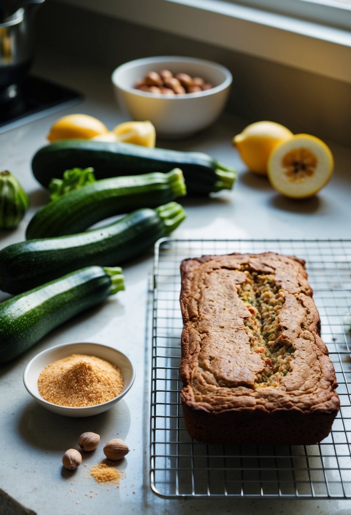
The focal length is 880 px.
**What's the physical length of the green zucchini near (131, 162)?
A: 4.8 cm B: 47.3 cm C: 10.3 cm D: 22.0 cm**
D

**Distance of the white ceramic bowl near (175, 105) relative to the lemon near (300, 166)?
A: 16.5 cm B: 9.7 cm C: 3.3 cm D: 5.7 cm**
A

**3 cm of clearance, enough for the lemon near (300, 166)?
A: Yes B: No**
B

**Please compute the straight-line distance between the green zucchini near (131, 162) and the baked loaf near (253, 353).
A: 22.3 cm B: 15.2 cm C: 32.6 cm D: 47.8 cm**
C

**I'm about to grab the white ceramic bowl near (175, 105). How wide is it?
A: 7.6 cm B: 13.4 cm C: 4.3 cm**
B

**Let me know whether the baked loaf near (253, 353) exceeds 6.1 cm in width.
A: Yes B: No**
A

